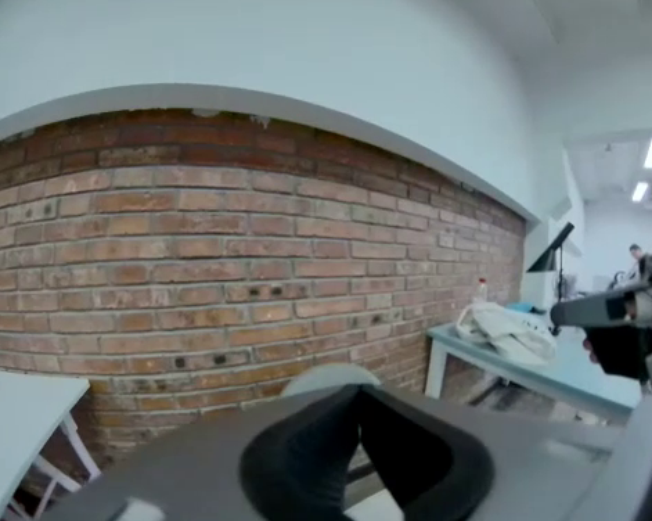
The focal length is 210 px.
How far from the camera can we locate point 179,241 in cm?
47.7

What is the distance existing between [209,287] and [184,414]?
1.280 feet

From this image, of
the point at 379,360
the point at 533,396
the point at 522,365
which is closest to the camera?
the point at 522,365

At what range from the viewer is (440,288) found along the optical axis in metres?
0.836

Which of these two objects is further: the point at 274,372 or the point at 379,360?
the point at 379,360

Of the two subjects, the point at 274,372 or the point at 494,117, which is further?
the point at 494,117

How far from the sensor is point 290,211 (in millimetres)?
581

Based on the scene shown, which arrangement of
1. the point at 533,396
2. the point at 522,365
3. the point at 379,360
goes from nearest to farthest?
the point at 522,365 → the point at 379,360 → the point at 533,396

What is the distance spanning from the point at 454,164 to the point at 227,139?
0.746 m

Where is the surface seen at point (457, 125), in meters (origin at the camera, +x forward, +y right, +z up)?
(0.653, 0.488, 0.544)

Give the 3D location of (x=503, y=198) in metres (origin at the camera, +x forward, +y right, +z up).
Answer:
(0.896, 0.951, 0.369)

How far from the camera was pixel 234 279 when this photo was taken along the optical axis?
529mm

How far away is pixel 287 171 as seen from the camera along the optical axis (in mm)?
573

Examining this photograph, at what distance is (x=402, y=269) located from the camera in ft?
2.431

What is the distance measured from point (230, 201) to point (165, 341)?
0.397 m

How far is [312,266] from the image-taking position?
2.001 feet

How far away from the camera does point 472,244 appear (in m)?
0.929

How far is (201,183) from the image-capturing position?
492 millimetres

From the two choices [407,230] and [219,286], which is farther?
[407,230]

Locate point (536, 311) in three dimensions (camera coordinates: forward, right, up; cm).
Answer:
(91.2, 133.2, -29.1)

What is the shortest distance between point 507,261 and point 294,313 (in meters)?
1.464

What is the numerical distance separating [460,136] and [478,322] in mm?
719

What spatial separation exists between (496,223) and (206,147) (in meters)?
1.454
